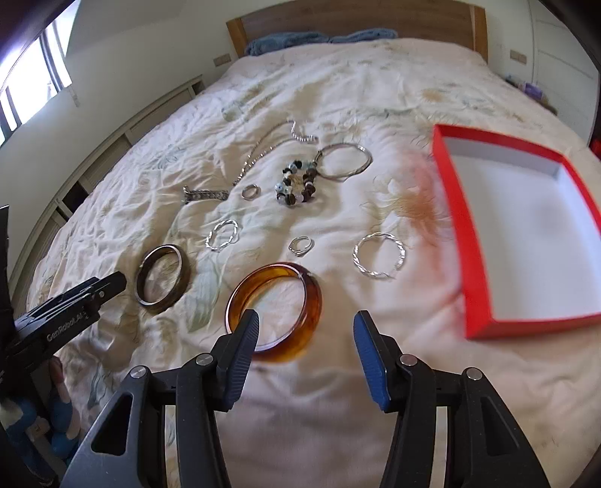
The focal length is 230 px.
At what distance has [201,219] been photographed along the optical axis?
0.25m

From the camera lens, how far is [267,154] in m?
0.29

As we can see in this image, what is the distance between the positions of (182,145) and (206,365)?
17.44 inches

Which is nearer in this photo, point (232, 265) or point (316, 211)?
point (232, 265)

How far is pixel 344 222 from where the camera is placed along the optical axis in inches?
7.70

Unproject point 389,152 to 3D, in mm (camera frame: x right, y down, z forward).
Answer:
(91, -113, 223)

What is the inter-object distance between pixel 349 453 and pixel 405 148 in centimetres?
27.9

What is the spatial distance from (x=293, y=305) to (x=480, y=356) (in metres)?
0.13

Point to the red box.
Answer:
[526,233]

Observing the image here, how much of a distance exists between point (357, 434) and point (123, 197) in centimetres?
52.4

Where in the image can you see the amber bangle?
[276, 312]

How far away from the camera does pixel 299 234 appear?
20.3cm

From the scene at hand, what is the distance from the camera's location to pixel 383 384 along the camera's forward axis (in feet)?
0.21

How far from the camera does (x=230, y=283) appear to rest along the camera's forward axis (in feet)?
0.60

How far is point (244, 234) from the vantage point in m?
0.21

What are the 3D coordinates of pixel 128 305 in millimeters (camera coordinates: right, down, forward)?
(-187, 52, 188)

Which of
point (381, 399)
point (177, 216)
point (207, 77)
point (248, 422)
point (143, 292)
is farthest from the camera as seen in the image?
point (207, 77)

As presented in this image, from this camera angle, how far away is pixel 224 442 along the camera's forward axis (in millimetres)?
99

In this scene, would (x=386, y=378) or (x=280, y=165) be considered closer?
(x=386, y=378)
